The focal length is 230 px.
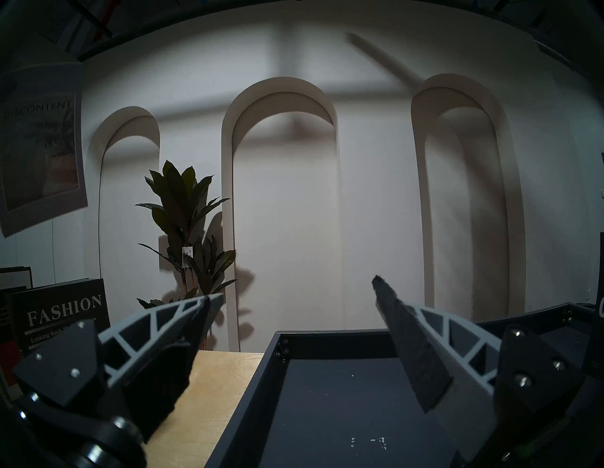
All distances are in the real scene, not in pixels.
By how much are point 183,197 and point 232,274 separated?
657mm

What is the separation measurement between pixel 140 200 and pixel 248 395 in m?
2.020

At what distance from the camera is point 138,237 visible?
175.3cm

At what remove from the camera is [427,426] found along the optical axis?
23.1cm

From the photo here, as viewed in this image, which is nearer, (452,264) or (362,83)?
(362,83)

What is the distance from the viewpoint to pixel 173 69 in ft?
5.189

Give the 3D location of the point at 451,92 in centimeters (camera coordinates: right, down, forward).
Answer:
(120.6, -113.3, 158.1)

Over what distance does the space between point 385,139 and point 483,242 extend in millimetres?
1052

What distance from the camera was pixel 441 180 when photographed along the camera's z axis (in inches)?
62.25

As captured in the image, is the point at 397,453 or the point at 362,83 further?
the point at 362,83

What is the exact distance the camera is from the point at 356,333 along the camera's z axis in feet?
1.359

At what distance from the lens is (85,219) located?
1.648 meters

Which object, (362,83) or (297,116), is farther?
(297,116)

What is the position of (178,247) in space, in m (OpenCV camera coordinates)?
(-0.708, 0.075, 1.307)

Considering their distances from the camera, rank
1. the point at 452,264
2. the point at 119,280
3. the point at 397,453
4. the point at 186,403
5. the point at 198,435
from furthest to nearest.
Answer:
the point at 119,280
the point at 452,264
the point at 186,403
the point at 198,435
the point at 397,453

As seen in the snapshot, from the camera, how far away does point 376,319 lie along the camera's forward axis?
4.639ft

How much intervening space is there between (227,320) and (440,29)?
2717 millimetres

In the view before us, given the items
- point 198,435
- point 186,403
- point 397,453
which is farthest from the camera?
point 186,403

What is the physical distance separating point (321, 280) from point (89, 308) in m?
1.428

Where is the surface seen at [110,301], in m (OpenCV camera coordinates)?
(-1.644, 0.582, 1.778)

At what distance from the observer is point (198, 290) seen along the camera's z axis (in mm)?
1459

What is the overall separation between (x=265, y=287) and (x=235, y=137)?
3.814 ft

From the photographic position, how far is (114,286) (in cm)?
177.3
